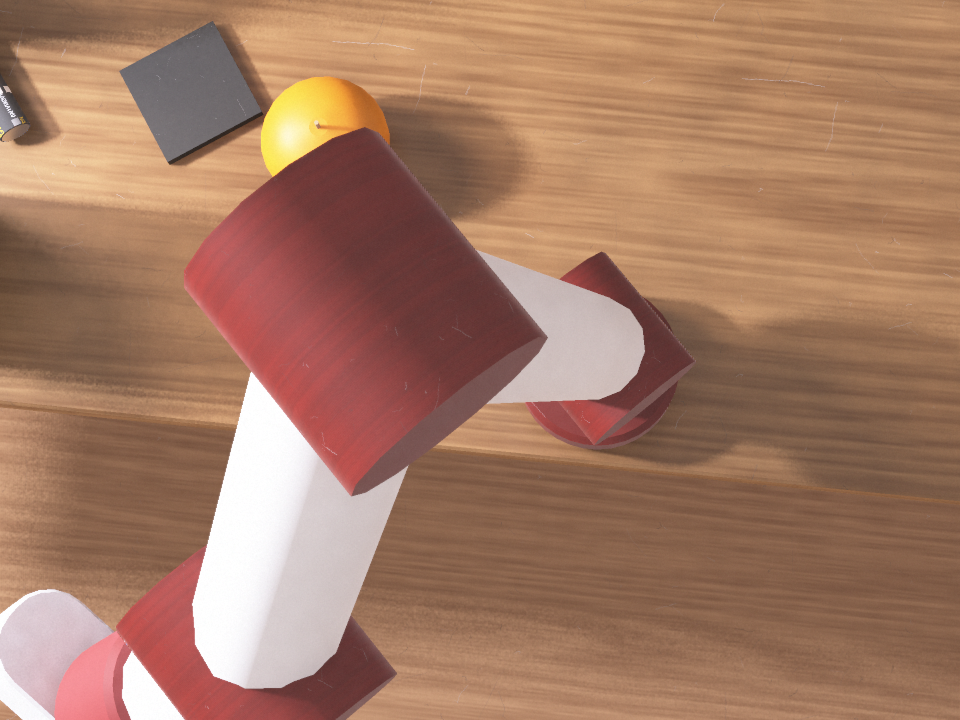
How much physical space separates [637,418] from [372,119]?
236 mm

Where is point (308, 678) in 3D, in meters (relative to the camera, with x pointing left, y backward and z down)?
(0.063, -0.752, 0.116)

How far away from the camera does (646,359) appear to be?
111.6cm

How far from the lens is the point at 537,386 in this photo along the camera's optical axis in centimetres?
81.6

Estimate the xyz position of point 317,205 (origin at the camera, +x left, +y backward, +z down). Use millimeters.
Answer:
(46, -576, -43)

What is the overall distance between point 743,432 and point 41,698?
0.511 m

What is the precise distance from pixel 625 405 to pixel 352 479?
0.541m

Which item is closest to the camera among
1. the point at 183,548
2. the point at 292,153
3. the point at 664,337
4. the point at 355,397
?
the point at 355,397

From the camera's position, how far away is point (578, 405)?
3.706 feet

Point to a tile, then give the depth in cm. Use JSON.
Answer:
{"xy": [191, 93], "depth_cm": 127.5}

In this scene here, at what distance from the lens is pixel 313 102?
120.8cm

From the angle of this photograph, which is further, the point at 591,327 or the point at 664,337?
the point at 664,337

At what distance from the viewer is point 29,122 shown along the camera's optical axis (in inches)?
50.61

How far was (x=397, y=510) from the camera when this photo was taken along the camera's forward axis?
2.059 m

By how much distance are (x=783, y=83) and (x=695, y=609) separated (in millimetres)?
872

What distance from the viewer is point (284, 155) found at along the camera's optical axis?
1.211 m

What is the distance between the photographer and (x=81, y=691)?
85.2 cm
